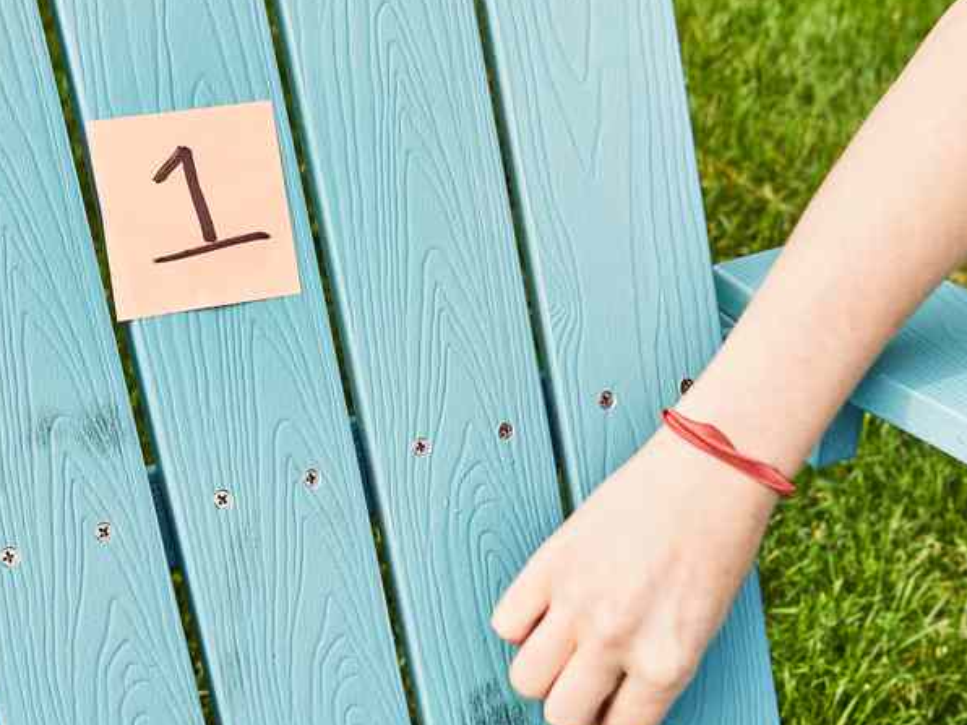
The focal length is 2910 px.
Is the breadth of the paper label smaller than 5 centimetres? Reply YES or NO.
NO
